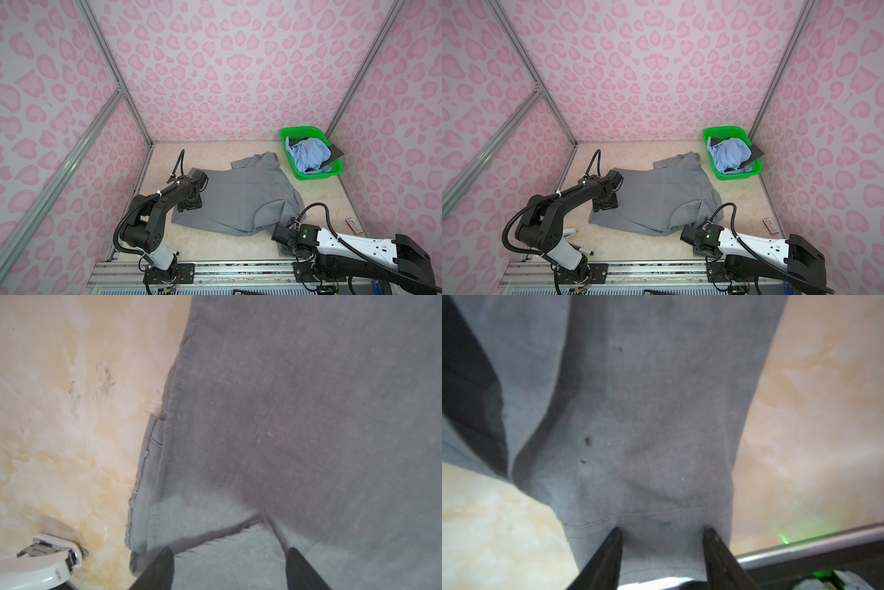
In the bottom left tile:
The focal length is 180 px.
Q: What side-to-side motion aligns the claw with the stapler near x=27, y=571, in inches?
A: 6.3 inches left
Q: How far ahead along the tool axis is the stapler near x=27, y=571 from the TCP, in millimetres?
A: 32 millimetres
